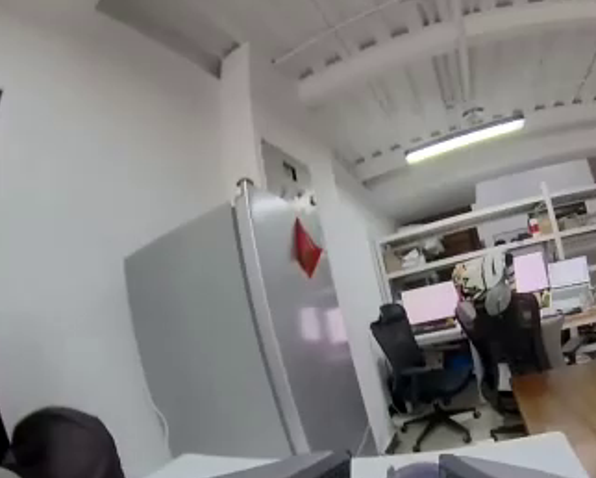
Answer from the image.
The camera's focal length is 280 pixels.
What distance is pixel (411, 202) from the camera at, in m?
3.61 m.
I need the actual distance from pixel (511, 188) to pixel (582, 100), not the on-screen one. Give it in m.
1.43 m.
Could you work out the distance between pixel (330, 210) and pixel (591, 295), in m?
2.15 m.
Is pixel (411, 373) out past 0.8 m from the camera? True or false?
True.
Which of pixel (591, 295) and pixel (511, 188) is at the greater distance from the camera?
Pixel (511, 188).
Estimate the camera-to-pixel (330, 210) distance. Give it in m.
2.07 m.
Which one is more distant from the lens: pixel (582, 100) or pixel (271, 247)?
Pixel (582, 100).
